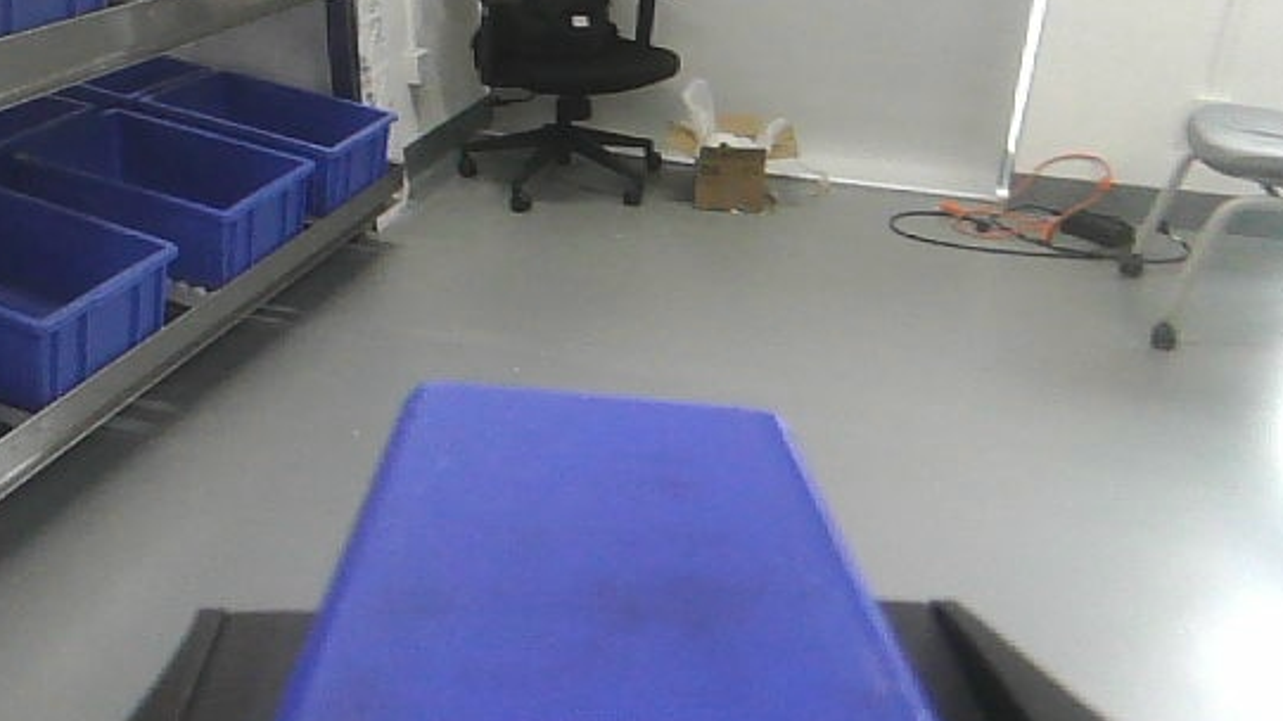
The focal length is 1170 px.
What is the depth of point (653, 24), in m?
3.355
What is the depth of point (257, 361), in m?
2.384
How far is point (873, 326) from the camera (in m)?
2.599
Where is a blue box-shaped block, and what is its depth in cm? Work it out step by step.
Position in the image: (603, 688)
Edges: (292, 680), (914, 680)
Size in pixels = 914 - 292 = 622 px
Real size: about 4.1 cm
Distance from the camera = focal length * real size / size in pixels = 1170 * 4.1 / 622 = 7.7 cm
